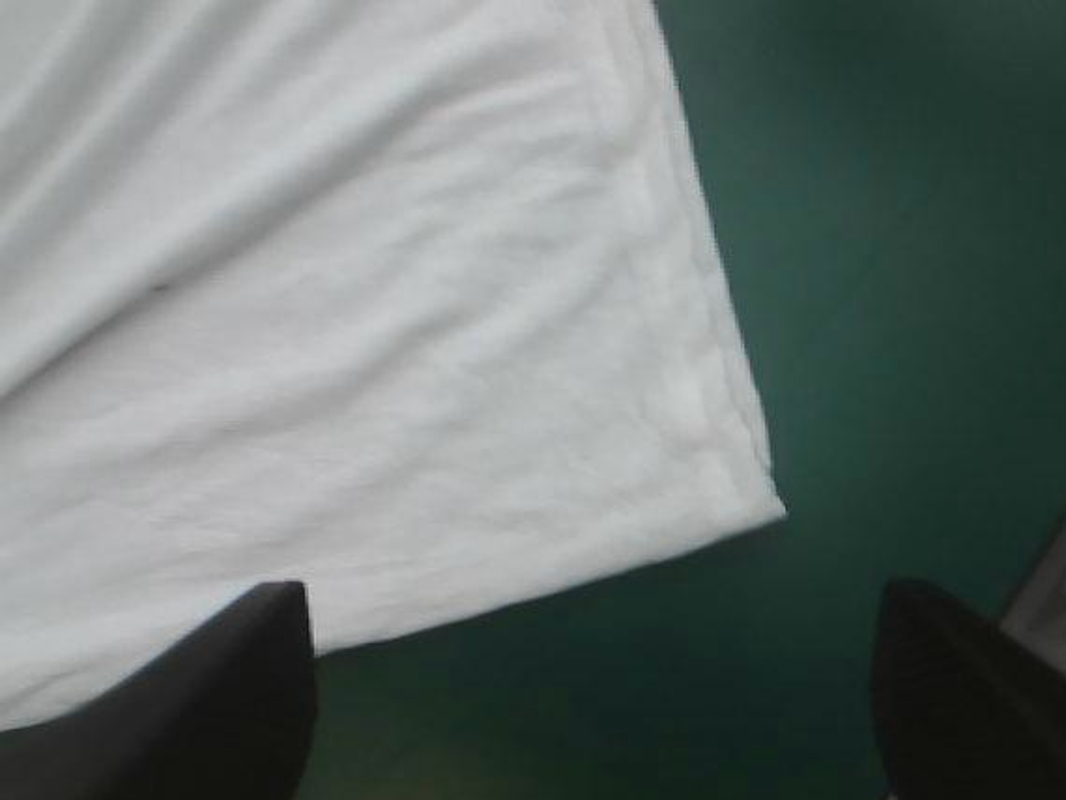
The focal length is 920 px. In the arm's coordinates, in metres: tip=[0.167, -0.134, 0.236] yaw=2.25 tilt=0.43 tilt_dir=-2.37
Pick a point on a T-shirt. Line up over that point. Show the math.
T-shirt: pixel (367, 326)
Spot straight below the gripper: (619, 538)
Gap right in the picture ≈ -0.074 m
Gap up in the picture ≈ 0.067 m
Picture right, in the arm's axes = (cos(yaw), sin(yaw)) = (cos(2.25), sin(2.25)) = (-0.628, 0.778)
Picture up, in the arm's axes = (-sin(yaw), cos(yaw)) = (-0.778, -0.628)
Move = gap right · picture right + gap up · picture up = -0.074 · (-0.628, 0.778) + 0.067 · (-0.778, -0.628) = (-0.006, -0.100) m
New position = tip + move = (0.167, -0.134) + (-0.006, -0.100) = (0.161, -0.234) m
Length of the move = √((-0.006)² + (-0.100)²) = 0.100 m
Lined up before moving (within 0.02 m)? 0.100 ≥ 0.02, so no
